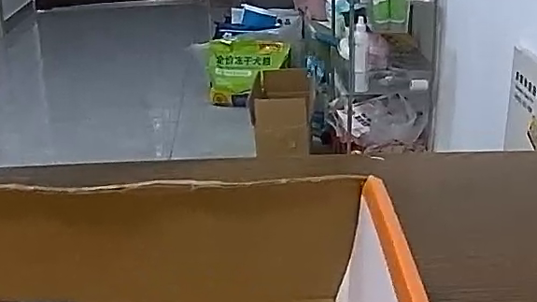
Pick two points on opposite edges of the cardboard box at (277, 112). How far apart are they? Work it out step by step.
Physical size: about 17.6 cm
Edge pixels: (250, 112), (311, 112)
Apparent size = 311 - 250 = 61 px
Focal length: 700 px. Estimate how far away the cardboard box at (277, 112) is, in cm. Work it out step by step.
Distance from the camera = focal length * physical size / apparent size = 700 * 17.6 / 61 = 202.0 cm
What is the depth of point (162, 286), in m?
0.316
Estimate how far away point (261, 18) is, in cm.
269.8
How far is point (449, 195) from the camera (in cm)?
41.7
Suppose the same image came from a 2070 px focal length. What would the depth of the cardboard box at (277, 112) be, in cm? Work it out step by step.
Distance from the camera = focal length * physical size / apparent size = 2070 * 17.6 / 61 = 597.2 cm
